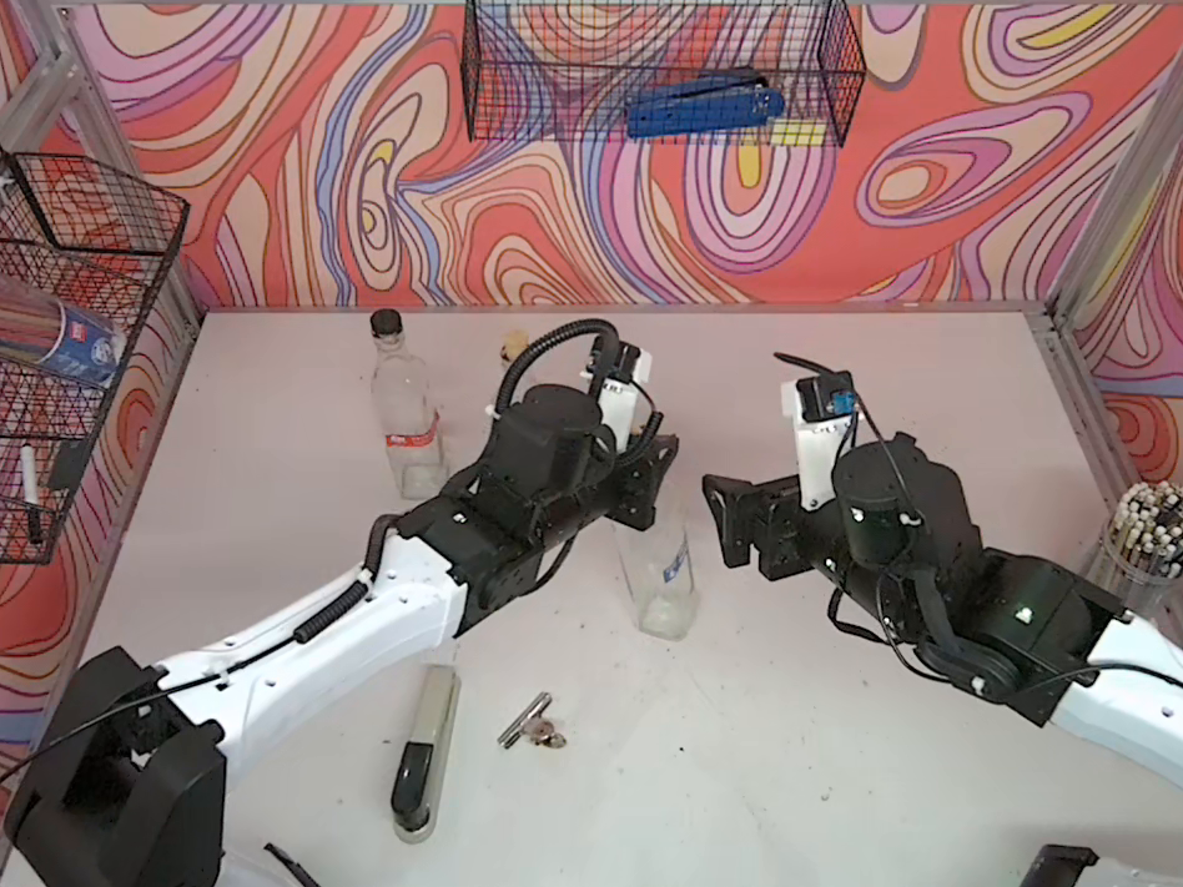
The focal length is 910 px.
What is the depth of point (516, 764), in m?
0.854
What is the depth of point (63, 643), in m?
0.973
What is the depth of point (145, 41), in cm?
96.8
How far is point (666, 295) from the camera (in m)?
1.264
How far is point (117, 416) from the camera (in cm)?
109.1
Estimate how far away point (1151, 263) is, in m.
1.087
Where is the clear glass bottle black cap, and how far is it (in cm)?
(398, 377), 89.0 cm
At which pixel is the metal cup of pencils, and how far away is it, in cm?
(1163, 528), 80.1 cm
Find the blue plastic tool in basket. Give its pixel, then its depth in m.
(748, 97), 0.879 m
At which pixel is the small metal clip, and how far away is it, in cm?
(530, 721), 87.3 cm
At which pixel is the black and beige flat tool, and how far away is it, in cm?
(417, 785), 79.6 cm
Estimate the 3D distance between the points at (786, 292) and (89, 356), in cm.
84.3
